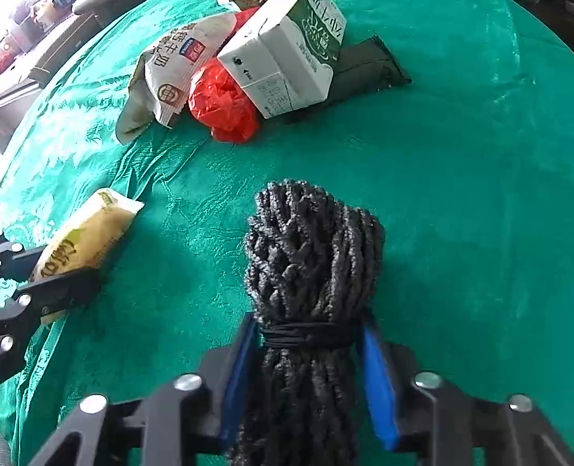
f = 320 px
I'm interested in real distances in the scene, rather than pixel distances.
[request] What distance is there between the spot at (x=419, y=300) and the spot at (x=350, y=245)?
[reply] around 4.9 centimetres
[request] Given the spot at (x=422, y=325) and the spot at (x=284, y=163), return the one closer to the camera.
[reply] the spot at (x=422, y=325)
[request] depth check: the spot at (x=419, y=300) beyond the spot at (x=350, y=245)? Return a boolean.
[reply] true
[request] At what distance from the camera does the spot at (x=292, y=421) appear?
[reply] around 9.0 centimetres
[request] How far off is the spot at (x=552, y=360) from whoever took this picture?
[reply] around 10.3 centimetres
[request] Measure the spot at (x=284, y=163) to the spot at (x=292, y=421), straight line.
[reply] around 13.1 centimetres
[request] From this vantage point, how far off is the spot at (x=523, y=356)?
[reply] around 10.9 centimetres
[request] How far is the spot at (x=523, y=356) from the spot at (x=422, y=325)?
[reply] around 5.4 centimetres
